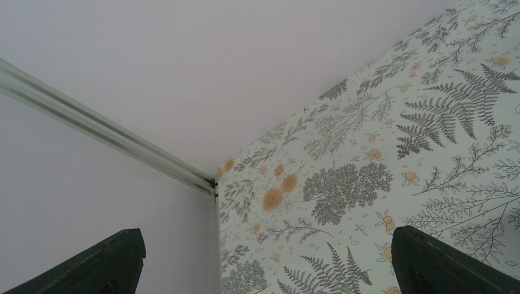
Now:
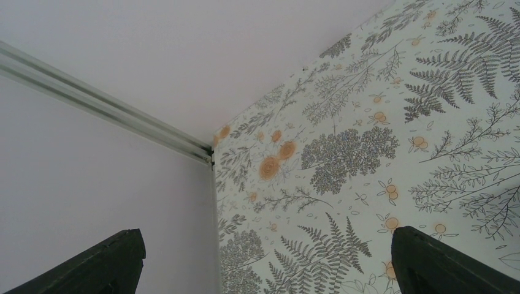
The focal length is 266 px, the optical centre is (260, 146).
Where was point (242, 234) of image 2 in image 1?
[245, 265]
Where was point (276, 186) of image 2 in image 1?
[279, 217]
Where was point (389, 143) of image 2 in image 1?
[384, 177]
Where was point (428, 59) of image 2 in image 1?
[415, 103]
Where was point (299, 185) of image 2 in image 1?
[301, 217]
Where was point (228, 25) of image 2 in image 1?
[238, 69]
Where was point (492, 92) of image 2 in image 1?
[472, 133]
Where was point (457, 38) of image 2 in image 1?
[439, 86]
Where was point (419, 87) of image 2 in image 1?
[408, 127]
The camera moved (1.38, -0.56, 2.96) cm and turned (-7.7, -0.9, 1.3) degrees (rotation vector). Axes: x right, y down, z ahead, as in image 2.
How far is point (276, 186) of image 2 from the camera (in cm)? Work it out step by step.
Match in image 1: (279, 217)
Lens distortion: small
With the camera's turn undone = (279, 217) rotated by (7.7, 0.9, -1.3) degrees = (284, 179)
Disparity in x = 284 - 276 = 8 px, too small to triangulate
Estimated depth ≈ 39.7 cm
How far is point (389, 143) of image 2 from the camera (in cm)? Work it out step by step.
Match in image 1: (384, 177)
Lens distortion: small
With the camera's turn undone = (384, 177) rotated by (7.7, 0.9, -1.3) degrees = (389, 138)
Disparity in y = 138 - 143 = -5 px, too small to triangulate
Estimated depth ≈ 31.2 cm
